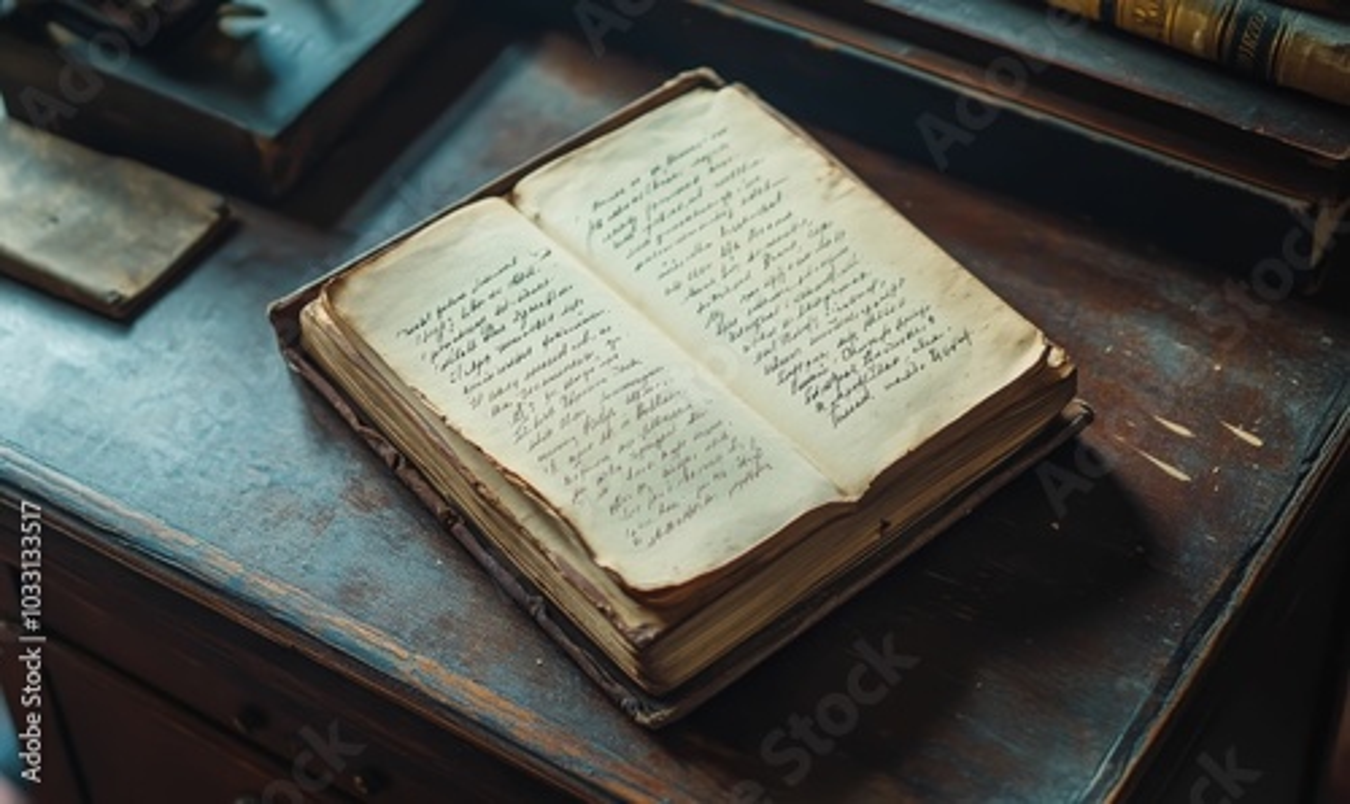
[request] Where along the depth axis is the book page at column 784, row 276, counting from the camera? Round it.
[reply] 113 cm
